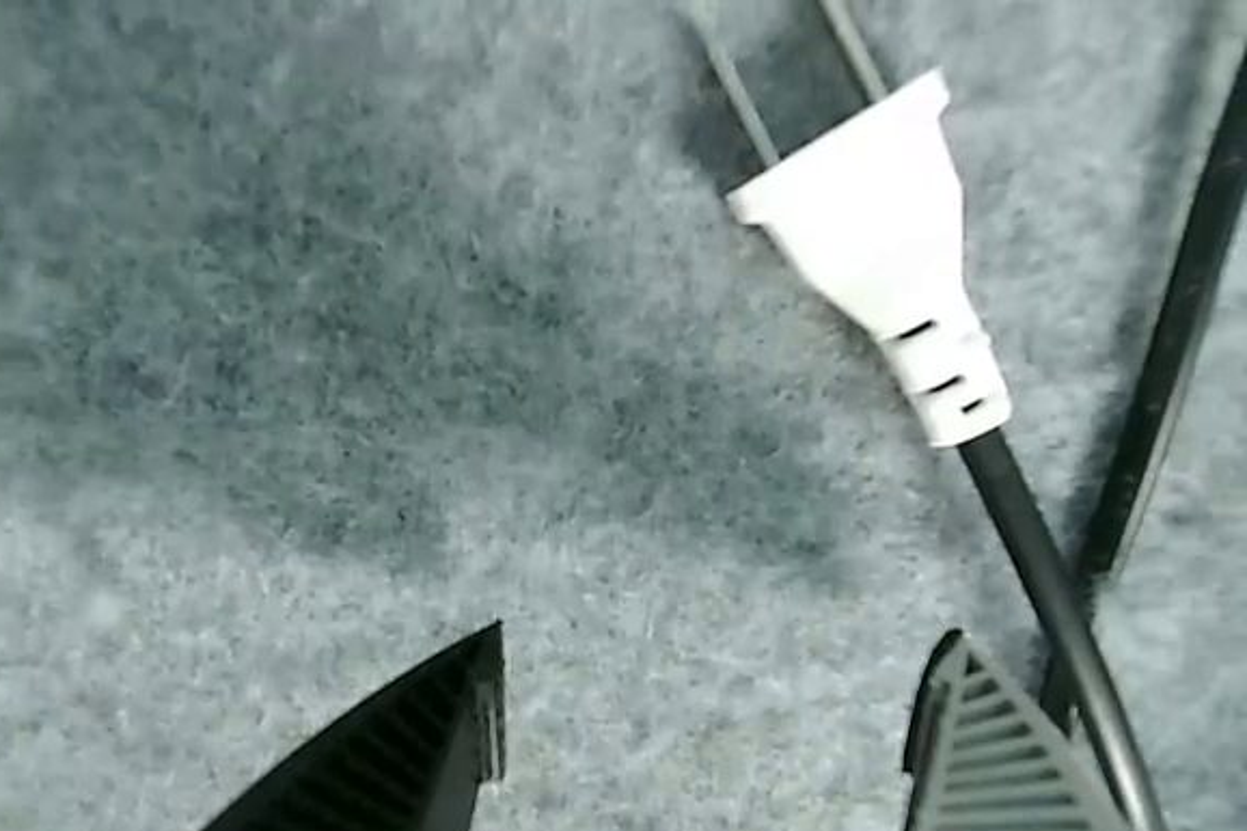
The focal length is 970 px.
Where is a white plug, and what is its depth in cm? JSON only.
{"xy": [861, 206], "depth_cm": 10.4}
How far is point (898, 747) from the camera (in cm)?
14.3
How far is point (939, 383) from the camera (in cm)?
11.1
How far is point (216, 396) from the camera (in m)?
0.124
